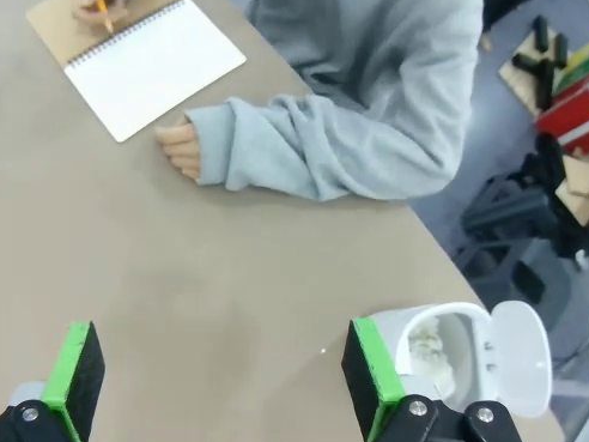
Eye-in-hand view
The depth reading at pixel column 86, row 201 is 18.7 inches.
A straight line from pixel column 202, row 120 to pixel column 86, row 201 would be 6.7 inches long.
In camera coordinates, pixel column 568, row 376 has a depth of 65.1 inches.
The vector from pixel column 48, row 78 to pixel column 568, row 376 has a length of 85.7 inches.
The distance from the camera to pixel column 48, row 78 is 19.5 inches.
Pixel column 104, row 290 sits 18.0 inches from the camera.
